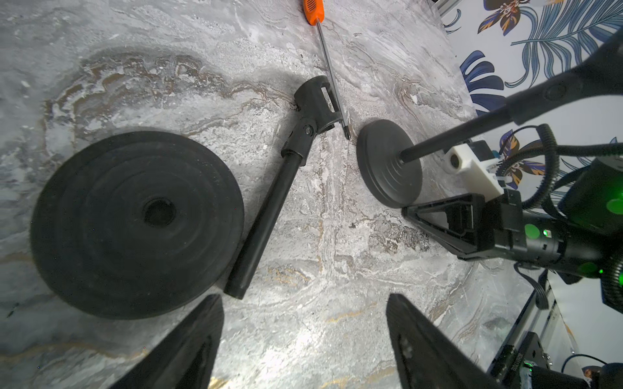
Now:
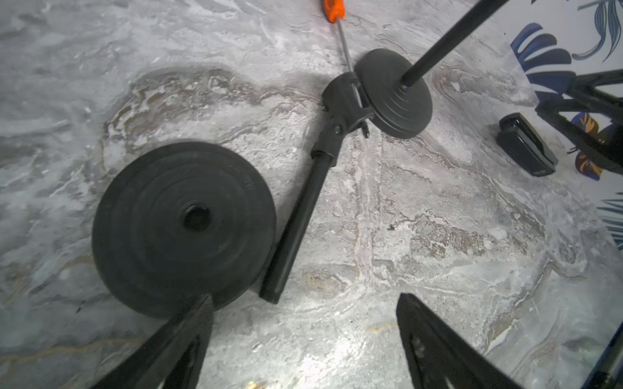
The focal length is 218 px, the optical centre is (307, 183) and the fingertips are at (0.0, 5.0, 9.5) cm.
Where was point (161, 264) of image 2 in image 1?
[116, 261]
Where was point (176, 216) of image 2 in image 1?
[136, 210]
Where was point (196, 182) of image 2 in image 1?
[159, 174]
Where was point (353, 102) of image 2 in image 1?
[325, 105]
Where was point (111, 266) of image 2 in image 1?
[55, 264]
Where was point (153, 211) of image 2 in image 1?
[109, 204]
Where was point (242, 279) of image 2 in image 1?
[207, 276]
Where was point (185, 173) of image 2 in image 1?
[148, 165]
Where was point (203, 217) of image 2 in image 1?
[167, 212]
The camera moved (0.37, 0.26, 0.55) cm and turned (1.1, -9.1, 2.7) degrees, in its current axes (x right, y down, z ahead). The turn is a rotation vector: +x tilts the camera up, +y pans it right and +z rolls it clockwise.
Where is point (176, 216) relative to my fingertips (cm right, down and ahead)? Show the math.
In image 1: (136, 210)
Lens distortion: small
With the camera's turn undone = (136, 210) rotated by (-1.1, 9.1, -2.7) degrees = (187, 218)
Disparity in x = 187 - 176 = 11 px
Pixels from centre = 187 - 307 = -120 px
Depth = (focal length * move right - pixels from centre * move ahead) / disparity = (218 * 0.37 - (-120) * 0.55) / 11 = (80.66 - (-66)) / 11 = 146.66 / 11 = 13.3 cm
Right of the camera = (x - centre x) * depth / focal length = (176 - 307) * 13.3 / 218 = -8.0 cm
Down from the camera = (y - centre y) * depth / focal length = (216 - 183) * 13.3 / 218 = 2.0 cm
From the fingertips = (right, down, depth) - fingertips = (-8.0, 2.0, 13.3) - (0.0, 5.0, 9.5) = (-8.0, -3.0, 3.8) cm
Between the fingers? no
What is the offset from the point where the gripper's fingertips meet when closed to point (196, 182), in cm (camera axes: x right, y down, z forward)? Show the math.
In image 1: (159, 174)
Lens distortion: small
With the camera's turn undone = (159, 174) rotated by (-1.1, 9.1, -2.7) degrees = (205, 184)
Disparity in x = 205 - 196 = 9 px, too small to triangulate
Estimated depth: about 14.4 cm
Right of the camera = (x - centre x) * depth / focal length = (196 - 307) * 14.4 / 218 = -7.3 cm
Down from the camera = (y - centre y) * depth / focal length = (182 - 183) * 14.4 / 218 = -0.1 cm
From the fingertips = (right, down, depth) - fingertips = (-7.3, -0.1, 14.4) - (0.0, 5.0, 9.5) = (-7.3, -5.1, 4.9) cm
Between the fingers? no
